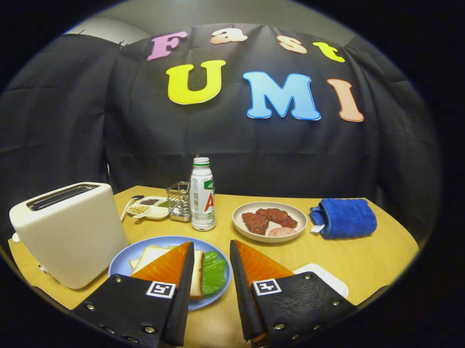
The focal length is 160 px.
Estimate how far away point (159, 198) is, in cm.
60.1
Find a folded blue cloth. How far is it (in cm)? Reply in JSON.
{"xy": [345, 217], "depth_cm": 28.4}
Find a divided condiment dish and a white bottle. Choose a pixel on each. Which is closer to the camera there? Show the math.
Divided condiment dish: pixel (147, 207), depth ~ 50.4 cm
White bottle: pixel (202, 195), depth ~ 37.7 cm
Comparison: 37.7 < 50.4
Closer to the camera: white bottle
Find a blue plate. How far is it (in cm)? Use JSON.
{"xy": [117, 263], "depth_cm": 20.6}
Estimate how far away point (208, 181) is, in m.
0.37
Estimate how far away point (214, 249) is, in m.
0.28
